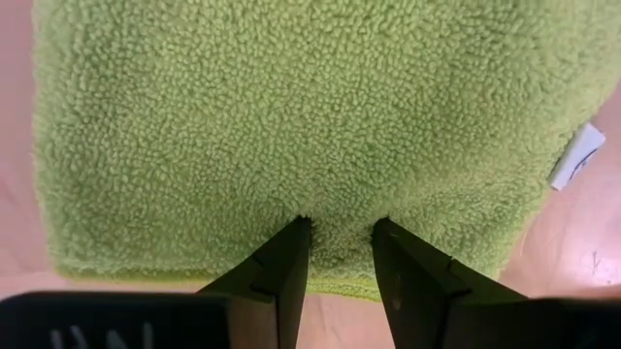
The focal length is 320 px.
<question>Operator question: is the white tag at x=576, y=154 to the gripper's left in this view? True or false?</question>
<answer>false</answer>
